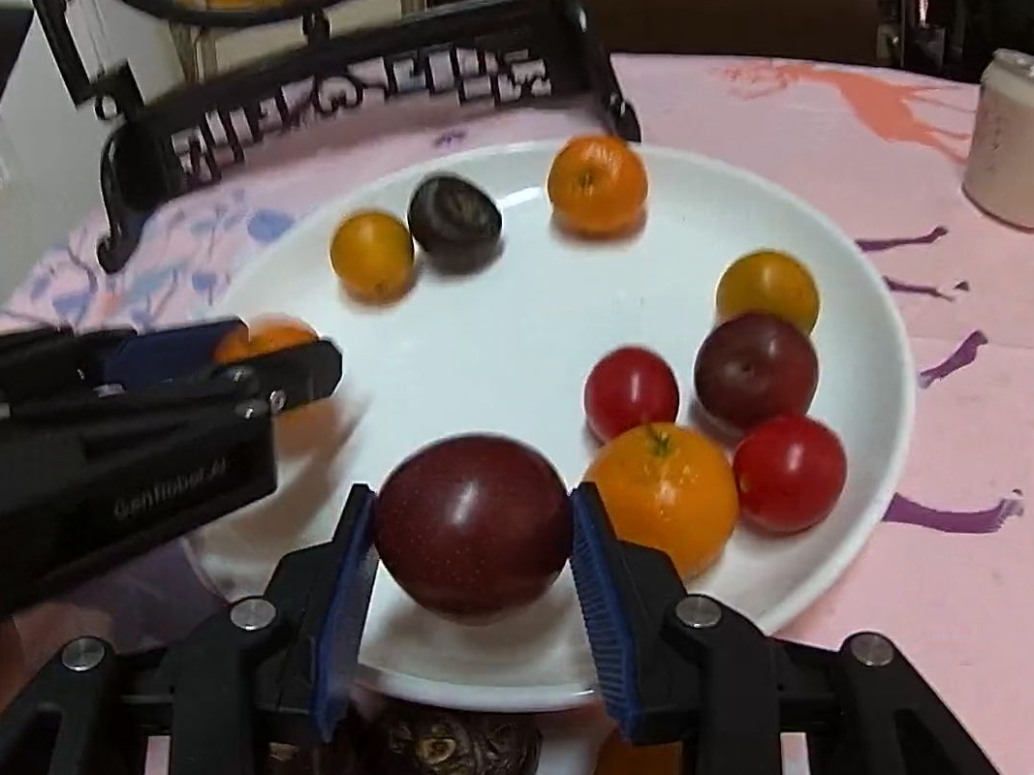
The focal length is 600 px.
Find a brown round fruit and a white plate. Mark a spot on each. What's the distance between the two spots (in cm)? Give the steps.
Brown round fruit: pixel (473, 519), depth ≈ 10.5 cm
White plate: pixel (499, 349), depth ≈ 22.7 cm
Gap across the image ≈ 3.2 cm
Depth gap = 22.7 - 10.5 = 12.2 cm
Distance = √(gap across the image² + depth gap²) = √(3.2² + 12.2²) = 12.6 cm
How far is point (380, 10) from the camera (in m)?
1.031
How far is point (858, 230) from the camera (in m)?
0.247
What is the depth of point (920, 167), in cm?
28.3
